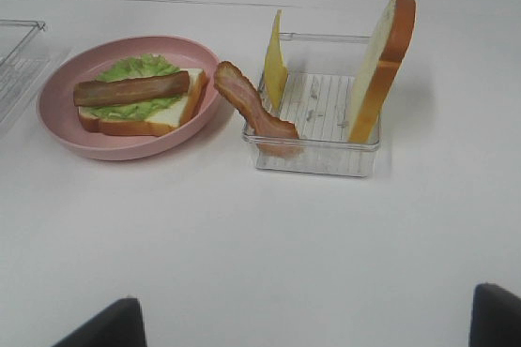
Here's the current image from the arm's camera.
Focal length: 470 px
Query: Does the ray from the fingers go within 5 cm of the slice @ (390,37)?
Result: No.
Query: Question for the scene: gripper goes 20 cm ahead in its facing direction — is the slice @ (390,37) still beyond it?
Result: Yes.
